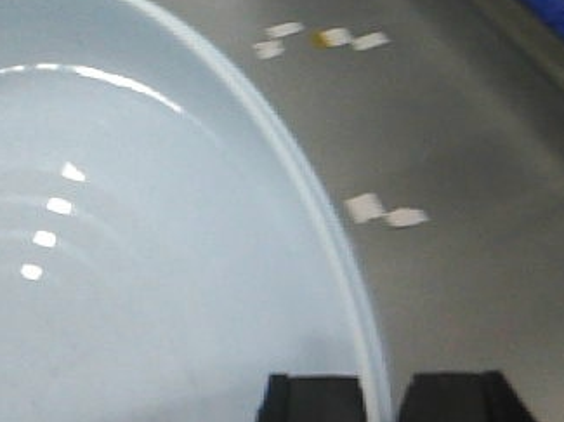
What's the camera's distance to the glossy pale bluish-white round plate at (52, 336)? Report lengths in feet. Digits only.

0.6

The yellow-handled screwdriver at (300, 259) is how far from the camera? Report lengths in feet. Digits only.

Not in view

